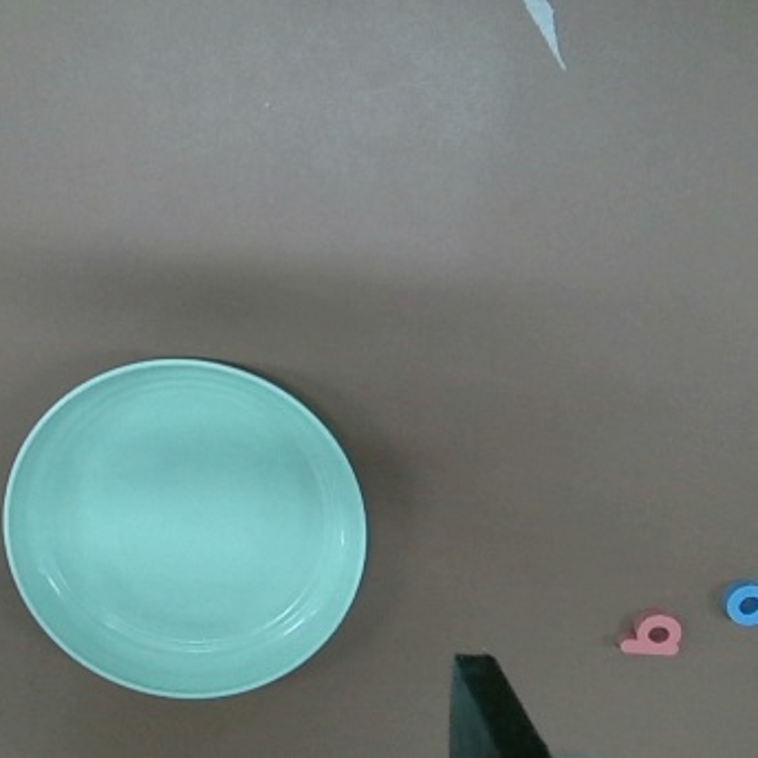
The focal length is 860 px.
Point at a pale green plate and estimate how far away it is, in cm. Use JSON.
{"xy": [188, 516], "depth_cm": 48.4}
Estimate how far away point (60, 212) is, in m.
0.455
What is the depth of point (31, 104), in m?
0.444
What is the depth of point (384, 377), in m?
0.464
